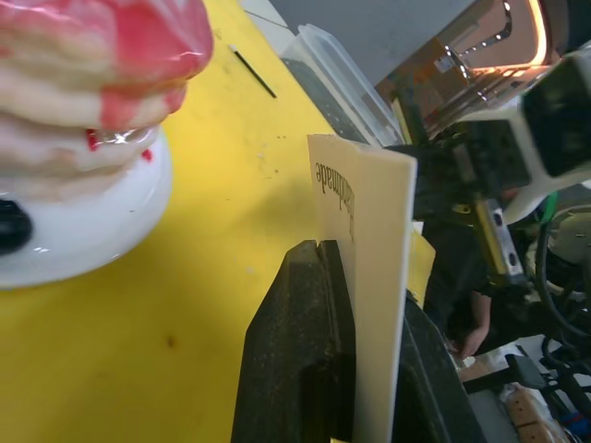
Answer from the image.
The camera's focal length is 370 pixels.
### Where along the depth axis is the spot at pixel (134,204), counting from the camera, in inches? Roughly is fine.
approximately 5 in

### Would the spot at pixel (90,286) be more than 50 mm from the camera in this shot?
yes

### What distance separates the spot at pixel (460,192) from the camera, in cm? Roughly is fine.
approximately 17 cm

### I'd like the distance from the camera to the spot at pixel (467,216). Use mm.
approximately 180 mm

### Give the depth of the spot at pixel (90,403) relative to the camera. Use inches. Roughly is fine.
approximately 4 in

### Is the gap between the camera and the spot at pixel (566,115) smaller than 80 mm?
no

